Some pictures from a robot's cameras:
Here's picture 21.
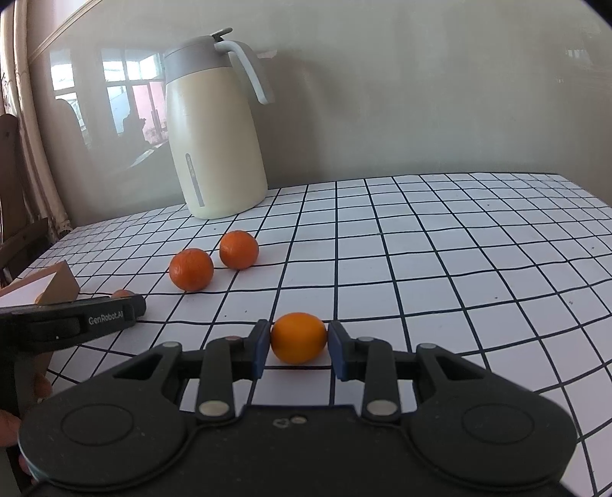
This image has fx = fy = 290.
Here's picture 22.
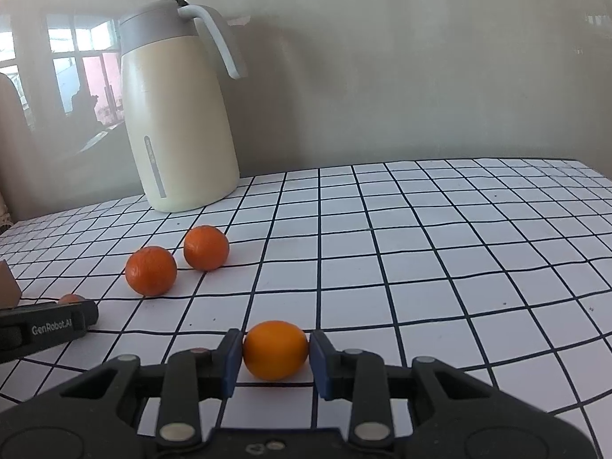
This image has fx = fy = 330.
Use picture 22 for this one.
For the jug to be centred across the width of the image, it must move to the right.
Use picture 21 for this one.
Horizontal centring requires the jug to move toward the right.
